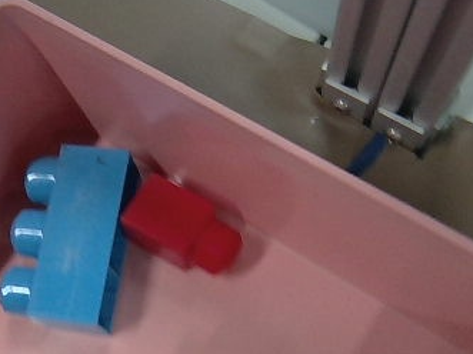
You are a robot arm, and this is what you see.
Along its longest axis, how long is the blue block seen at (86, 184)? Roughly is fine. -> 4 inches
From where this photo was taken, how far away is the blue block seen at (86, 184)? Roughly is fine. -> 13 inches
Confirm or deny: the blue block seen at (86, 184) is wider than 1 inch. Return a boolean. -> True
